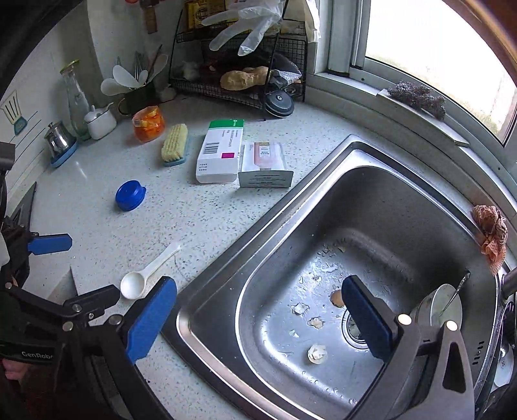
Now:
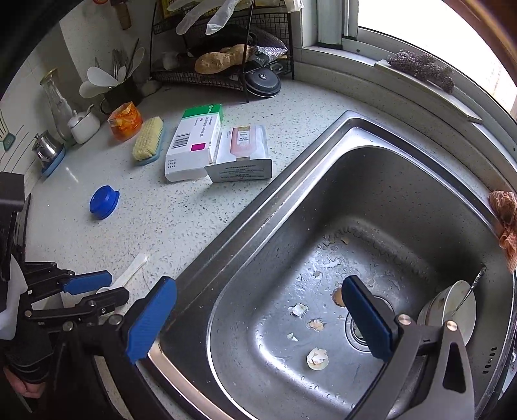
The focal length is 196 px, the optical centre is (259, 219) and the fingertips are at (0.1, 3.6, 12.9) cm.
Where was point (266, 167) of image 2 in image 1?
[287, 177]
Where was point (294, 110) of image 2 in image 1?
[306, 131]
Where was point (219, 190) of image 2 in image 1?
[245, 193]
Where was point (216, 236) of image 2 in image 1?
[245, 231]
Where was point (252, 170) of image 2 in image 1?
[276, 179]
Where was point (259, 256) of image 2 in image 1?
[280, 249]
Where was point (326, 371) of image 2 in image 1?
[326, 366]
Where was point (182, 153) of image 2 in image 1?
[213, 159]
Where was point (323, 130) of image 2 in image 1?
[331, 150]
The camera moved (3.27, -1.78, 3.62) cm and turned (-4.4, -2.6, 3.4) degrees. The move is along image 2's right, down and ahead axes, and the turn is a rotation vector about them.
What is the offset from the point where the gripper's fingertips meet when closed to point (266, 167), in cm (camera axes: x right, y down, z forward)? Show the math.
Same point in image 1: (287, 177)
Lens distortion: small
With the camera's turn undone = (287, 177) rotated by (4.4, 2.6, -3.4) degrees = (294, 159)
Parallax in x = 294 - 266 = 28 px
Pixels from centre = 294 - 259 = 35 px
Depth = (focal length * move right - pixels from centre * move ahead) / parallax = (196 * 3.27 - 35 * 3.62) / 28 = (640.92 - 126.7) / 28 = 514.22 / 28 = 18.4 cm
Right of the camera = (x - centre x) * depth / focal length = (266 - 259) * 18.4 / 196 = 0.7 cm
Down from the camera = (y - centre y) * depth / focal length = (167 - 219) * 18.4 / 196 = -4.9 cm
Offset = (right, down, depth) - fingertips = (0.7, -4.9, 18.4) - (0.1, 3.6, 12.9) = (0.6, -8.5, 5.5) cm
Is that point where the fingertips would close? no
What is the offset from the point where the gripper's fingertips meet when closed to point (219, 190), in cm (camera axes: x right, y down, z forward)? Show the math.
Same point in image 1: (245, 193)
Lens distortion: small
With the camera's turn undone = (245, 193) rotated by (4.4, 2.6, -3.4) degrees = (252, 178)
Parallax in x = 252 - 219 = 33 px
Pixels from centre = 252 - 259 = -7 px
Depth = (focal length * move right - pixels from centre * move ahead) / parallax = (196 * 3.27 - (-7) * 3.62) / 33 = (640.92 - (-25.34)) / 33 = 666.26 / 33 = 20.2 cm
Right of the camera ≈ -4.3 cm
Down from the camera ≈ -3.1 cm
Offset = (right, down, depth) - fingertips = (-4.3, -3.1, 20.2) - (0.1, 3.6, 12.9) = (-4.4, -6.7, 7.3) cm
Is that point where the fingertips would close? no
